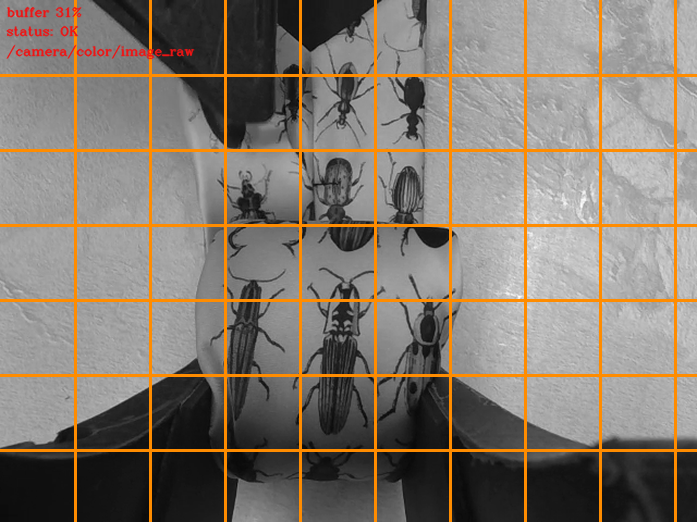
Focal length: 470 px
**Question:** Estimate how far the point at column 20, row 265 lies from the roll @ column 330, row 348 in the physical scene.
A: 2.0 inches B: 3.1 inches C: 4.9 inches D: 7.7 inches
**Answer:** C: 4.9 inches

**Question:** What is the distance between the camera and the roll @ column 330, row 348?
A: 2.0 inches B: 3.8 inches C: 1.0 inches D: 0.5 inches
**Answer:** B: 3.8 inches

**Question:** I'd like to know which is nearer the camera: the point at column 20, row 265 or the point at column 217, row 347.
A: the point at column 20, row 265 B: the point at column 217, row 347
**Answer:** B: the point at column 217, row 347

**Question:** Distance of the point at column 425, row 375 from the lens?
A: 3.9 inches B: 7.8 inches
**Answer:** A: 3.9 inches

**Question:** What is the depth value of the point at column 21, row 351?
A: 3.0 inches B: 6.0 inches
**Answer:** B: 6.0 inches

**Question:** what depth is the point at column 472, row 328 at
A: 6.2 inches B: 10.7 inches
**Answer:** A: 6.2 inches

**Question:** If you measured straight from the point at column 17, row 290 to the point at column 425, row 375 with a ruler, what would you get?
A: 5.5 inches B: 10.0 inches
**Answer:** A: 5.5 inches

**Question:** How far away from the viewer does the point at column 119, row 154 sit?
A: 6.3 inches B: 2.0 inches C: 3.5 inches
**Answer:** A: 6.3 inches

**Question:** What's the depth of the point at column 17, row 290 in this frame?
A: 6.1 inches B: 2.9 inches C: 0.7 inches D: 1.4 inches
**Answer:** A: 6.1 inches

